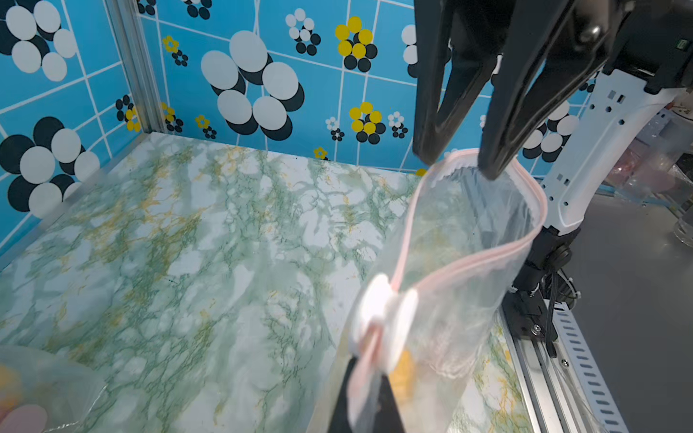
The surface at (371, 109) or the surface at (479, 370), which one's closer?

The surface at (479, 370) is nearer.

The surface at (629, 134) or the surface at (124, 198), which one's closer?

The surface at (629, 134) is nearer.

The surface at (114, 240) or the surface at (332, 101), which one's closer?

The surface at (114, 240) is nearer.

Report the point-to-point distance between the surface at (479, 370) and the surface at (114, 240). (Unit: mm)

About 565 mm, straight-line.

